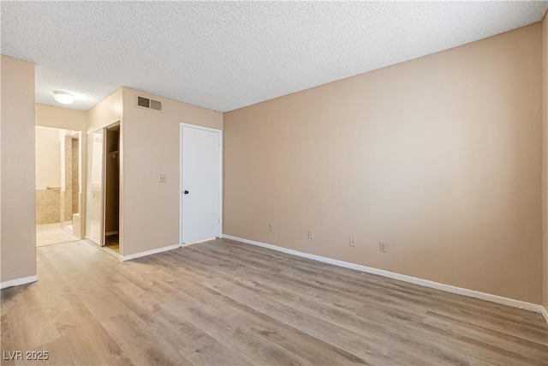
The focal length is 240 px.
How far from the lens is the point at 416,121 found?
8.89 feet

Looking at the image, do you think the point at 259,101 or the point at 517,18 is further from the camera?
the point at 259,101

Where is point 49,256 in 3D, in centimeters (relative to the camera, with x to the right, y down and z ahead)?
(-346, 113, 363)

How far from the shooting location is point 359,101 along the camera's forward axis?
3.13 meters

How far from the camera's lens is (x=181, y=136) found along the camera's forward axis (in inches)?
167

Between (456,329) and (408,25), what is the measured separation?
2627 mm

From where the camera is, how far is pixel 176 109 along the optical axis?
4180 mm

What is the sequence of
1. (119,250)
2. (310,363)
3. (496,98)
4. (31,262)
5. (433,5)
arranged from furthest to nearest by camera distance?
(119,250) → (31,262) → (496,98) → (433,5) → (310,363)

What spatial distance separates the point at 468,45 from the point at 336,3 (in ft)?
5.22

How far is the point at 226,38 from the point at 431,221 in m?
2.90

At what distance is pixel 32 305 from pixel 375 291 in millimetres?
3402

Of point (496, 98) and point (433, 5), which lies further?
point (496, 98)

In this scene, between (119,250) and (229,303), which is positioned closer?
(229,303)

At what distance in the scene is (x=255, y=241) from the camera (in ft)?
14.3

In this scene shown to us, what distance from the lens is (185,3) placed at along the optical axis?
73.3 inches

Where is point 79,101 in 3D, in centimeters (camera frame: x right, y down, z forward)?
(-341, -142, 413)

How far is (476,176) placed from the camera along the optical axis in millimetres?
2379

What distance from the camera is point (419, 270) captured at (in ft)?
8.84

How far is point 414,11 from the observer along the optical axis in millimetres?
1963

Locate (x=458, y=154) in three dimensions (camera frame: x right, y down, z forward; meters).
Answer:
(1.93, -0.30, 2.47)

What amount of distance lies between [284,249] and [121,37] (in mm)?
3439

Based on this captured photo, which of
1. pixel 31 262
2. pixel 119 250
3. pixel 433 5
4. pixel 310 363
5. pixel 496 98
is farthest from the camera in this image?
pixel 119 250

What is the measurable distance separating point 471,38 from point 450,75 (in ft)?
1.12
